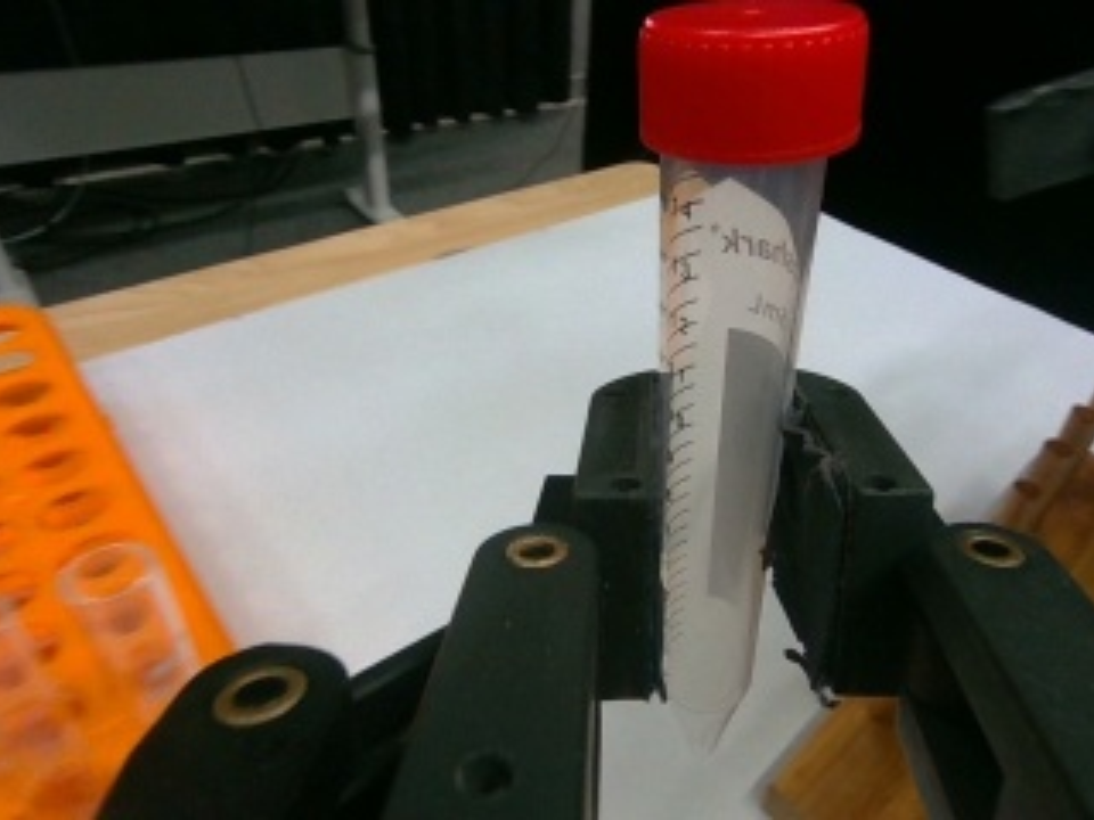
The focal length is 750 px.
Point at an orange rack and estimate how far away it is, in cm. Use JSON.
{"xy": [32, 486], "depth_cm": 22.2}
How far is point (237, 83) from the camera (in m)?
1.488
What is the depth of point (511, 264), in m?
0.459
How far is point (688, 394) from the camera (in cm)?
7.9
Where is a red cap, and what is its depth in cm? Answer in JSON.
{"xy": [753, 66], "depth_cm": 6.1}
